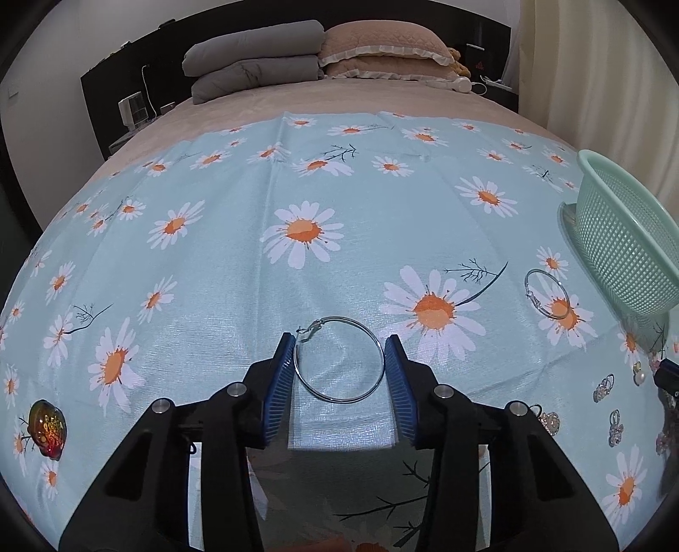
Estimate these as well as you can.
Prompt: distance from camera to the surface at (350,217)?
1: 15.7 inches
2: 34.0 inches
3: 73.6 inches
4: 7.3 inches
Response: 4

Prompt: distance from camera to the surface at (150,195)?
1: 9.7 inches
2: 2.7 inches
3: 5.1 inches
Response: 1

Prompt: distance from camera to the surface at (157,176)?
1: 11.3 inches
2: 36.1 inches
3: 6.3 inches
4: 20.2 inches
Response: 1

